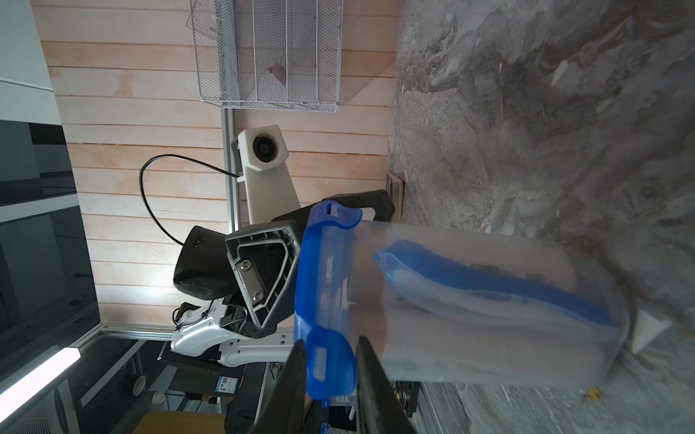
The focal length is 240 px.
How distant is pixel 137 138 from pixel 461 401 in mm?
893

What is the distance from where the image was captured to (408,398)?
0.353 meters

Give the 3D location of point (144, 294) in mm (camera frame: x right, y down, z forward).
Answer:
(-621, 248, 798)

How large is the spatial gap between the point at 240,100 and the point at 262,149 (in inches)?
19.17

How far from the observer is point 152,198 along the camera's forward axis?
0.722 m

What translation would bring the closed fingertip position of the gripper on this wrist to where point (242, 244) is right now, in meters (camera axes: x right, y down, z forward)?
(-0.057, -0.033, 0.056)

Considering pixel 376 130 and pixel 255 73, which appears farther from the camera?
pixel 376 130

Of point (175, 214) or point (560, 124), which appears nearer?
point (560, 124)

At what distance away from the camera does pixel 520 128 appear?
0.172 m

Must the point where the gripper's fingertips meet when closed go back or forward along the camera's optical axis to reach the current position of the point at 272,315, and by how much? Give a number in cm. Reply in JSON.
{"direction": "forward", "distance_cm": 5.6}

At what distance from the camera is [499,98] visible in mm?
195

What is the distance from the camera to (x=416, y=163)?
39.7 cm

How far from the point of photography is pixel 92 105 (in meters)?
0.664

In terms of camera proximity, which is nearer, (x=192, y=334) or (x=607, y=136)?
(x=607, y=136)

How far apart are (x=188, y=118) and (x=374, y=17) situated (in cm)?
54.6

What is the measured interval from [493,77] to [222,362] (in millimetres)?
550

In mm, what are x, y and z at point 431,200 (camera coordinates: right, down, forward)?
(134, -18, 332)

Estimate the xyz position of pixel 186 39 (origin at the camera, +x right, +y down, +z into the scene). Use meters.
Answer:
(-0.375, -0.416, 0.617)

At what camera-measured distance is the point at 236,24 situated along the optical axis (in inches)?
21.81

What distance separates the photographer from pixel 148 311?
81.2 cm

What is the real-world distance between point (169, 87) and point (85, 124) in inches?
10.62

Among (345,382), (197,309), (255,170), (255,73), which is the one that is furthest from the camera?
(255,73)

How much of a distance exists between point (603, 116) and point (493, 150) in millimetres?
83

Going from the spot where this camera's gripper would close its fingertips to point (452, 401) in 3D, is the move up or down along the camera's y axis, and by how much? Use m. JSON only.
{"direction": "down", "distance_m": 0.134}

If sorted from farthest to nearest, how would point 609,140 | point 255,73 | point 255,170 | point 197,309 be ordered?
point 255,73, point 197,309, point 255,170, point 609,140

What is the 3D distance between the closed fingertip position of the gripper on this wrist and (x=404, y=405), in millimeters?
363

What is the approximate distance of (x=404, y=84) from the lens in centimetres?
48.4
